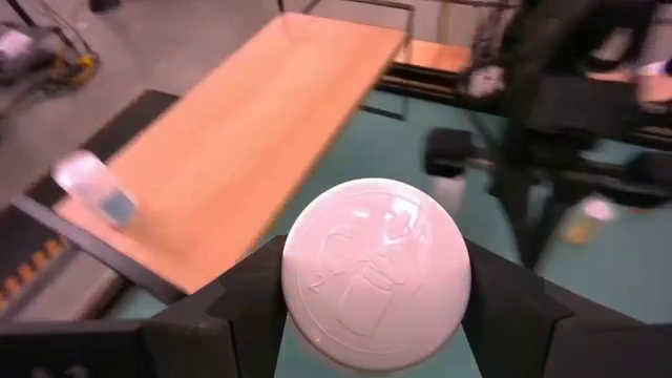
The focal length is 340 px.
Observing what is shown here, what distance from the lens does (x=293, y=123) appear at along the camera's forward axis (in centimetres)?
35.0

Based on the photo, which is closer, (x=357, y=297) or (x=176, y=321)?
(x=176, y=321)

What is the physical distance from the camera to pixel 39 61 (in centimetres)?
242.9

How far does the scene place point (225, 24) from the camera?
2.574m

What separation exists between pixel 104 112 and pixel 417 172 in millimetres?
2277

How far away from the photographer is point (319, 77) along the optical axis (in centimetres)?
39.5

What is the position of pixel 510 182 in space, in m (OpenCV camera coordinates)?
(0.132, -0.008, 0.261)

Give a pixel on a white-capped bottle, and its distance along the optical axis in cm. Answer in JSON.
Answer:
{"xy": [375, 275], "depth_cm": 8.5}

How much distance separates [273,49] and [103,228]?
0.290m

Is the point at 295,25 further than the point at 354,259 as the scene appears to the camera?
Yes

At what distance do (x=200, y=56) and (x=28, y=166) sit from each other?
1.201 meters

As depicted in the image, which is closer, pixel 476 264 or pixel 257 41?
pixel 476 264

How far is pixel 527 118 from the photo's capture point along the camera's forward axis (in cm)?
22.9

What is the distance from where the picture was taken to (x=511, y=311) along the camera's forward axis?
0.071m

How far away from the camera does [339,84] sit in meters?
0.382

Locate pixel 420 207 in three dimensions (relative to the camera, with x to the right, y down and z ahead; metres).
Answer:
(0.022, 0.004, 0.090)

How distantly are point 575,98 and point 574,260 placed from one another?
0.818 feet

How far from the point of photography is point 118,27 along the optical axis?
2.728m
